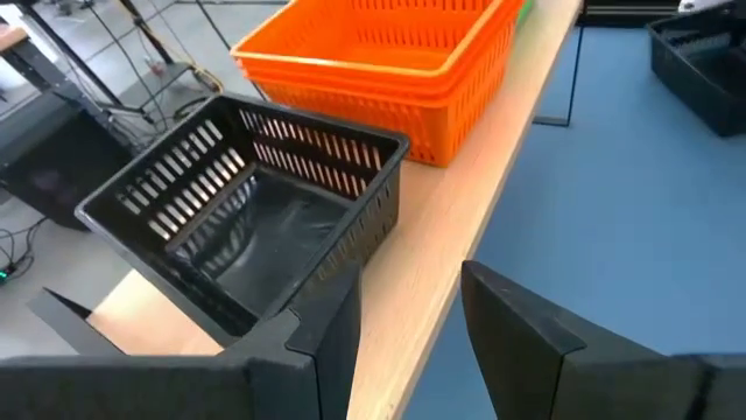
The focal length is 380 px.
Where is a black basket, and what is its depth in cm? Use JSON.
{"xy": [254, 200], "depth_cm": 25.6}
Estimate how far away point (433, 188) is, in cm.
22.0
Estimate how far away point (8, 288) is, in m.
1.983
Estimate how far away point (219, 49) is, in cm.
312.2
